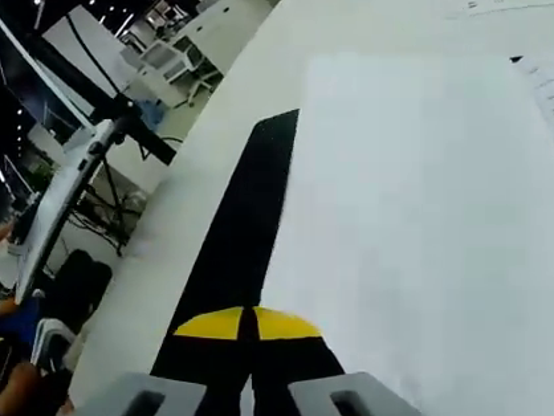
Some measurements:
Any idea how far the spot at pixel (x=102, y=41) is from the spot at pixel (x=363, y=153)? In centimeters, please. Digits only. 484.5
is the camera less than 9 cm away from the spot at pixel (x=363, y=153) Nope
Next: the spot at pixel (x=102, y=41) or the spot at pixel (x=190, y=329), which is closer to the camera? spot at pixel (x=190, y=329)
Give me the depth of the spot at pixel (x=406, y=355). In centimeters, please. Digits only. 11.1
